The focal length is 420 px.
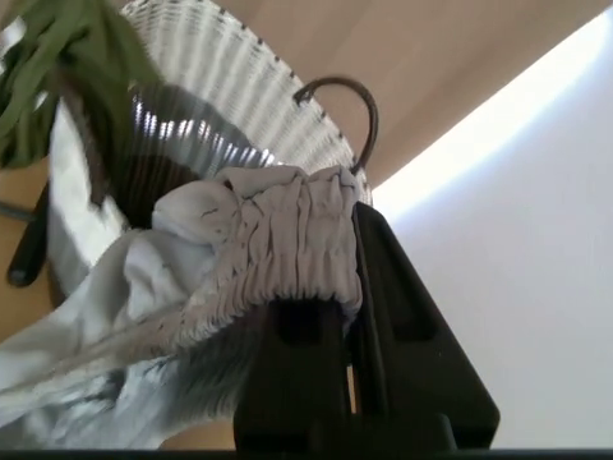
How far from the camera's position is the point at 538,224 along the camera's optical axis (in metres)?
0.69

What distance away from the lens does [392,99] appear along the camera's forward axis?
941 millimetres

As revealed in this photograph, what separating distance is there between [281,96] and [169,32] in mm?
187

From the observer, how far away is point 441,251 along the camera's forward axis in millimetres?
833

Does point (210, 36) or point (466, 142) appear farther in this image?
point (466, 142)

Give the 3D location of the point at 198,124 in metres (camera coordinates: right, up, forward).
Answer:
(-0.167, 0.163, 0.640)

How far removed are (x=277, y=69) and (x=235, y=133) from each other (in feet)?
0.43

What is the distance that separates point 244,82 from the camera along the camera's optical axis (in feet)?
1.88

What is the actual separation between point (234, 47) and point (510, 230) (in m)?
0.54

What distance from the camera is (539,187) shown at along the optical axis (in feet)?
2.31

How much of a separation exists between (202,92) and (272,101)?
0.13 m

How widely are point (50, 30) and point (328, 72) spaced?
652 millimetres

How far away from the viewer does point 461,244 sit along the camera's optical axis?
796 mm

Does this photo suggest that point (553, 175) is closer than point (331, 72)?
Yes

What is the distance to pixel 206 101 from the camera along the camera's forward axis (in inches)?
24.59

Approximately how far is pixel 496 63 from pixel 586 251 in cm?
39.5

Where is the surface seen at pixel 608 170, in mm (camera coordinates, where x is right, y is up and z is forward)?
(461, 91, 624)

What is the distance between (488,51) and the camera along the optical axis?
792 mm

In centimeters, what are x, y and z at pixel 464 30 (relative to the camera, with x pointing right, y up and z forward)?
(30.2, 38.3, 78.8)

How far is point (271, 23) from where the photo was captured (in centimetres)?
81.4
